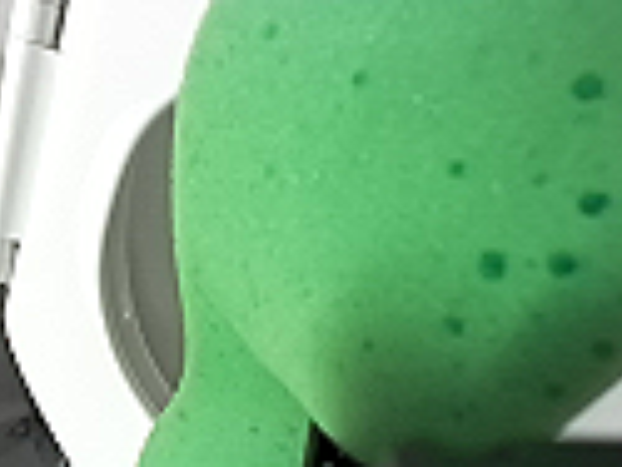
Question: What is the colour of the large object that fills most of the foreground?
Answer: The large object in the foreground is green.

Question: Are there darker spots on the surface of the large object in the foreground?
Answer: Yes, there are.

Question: Could you tell me how far apart point (42, 181) and the spot at (2, 161) really are? Reply in plain English.
Answer: I get 0.026 metres.

Question: Distance from point (87, 375) to point (12, 206)? Reply in plain English.
Answer: ~0.118 metres

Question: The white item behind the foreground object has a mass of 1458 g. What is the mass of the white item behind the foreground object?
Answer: 1458 g

Question: What's the range from the camera to the spot at (2, 161)? Reply in plain English.
Answer: Roughly 0.250 metres.

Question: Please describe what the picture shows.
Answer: The picture shows a close view of a large green, sponge-like object with dark spots in front of a white surface that has a grey, rounded area.

Question: distance point (126, 424) and point (42, 216)
Reply in plain English.
Answer: Close to 0.142 metres.

